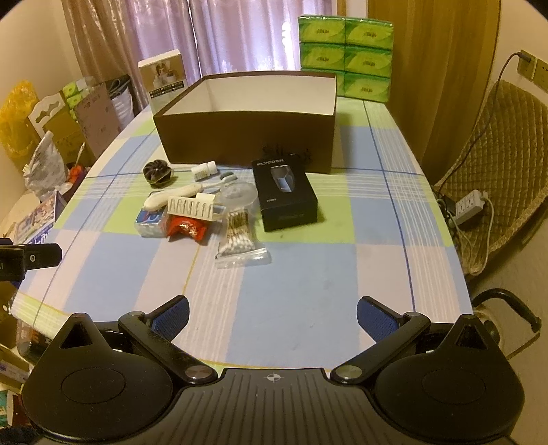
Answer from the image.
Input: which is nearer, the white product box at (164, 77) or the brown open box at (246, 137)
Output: In the comparison between the white product box at (164, 77) and the brown open box at (246, 137), the closer to the camera is the brown open box.
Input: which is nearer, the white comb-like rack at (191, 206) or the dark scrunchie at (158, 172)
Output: In the comparison between the white comb-like rack at (191, 206) and the dark scrunchie at (158, 172), the closer to the camera is the white comb-like rack.
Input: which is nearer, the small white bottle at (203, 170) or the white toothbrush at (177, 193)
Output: In the comparison between the small white bottle at (203, 170) and the white toothbrush at (177, 193), the closer to the camera is the white toothbrush.
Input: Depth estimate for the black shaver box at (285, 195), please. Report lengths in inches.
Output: From the viewpoint of this photo, the black shaver box at (285, 195) is 14.0 inches away.
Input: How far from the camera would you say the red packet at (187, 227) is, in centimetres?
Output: The red packet at (187, 227) has a depth from the camera of 35.9 centimetres.
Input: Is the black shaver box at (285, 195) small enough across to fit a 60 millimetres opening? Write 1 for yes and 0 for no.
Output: 0
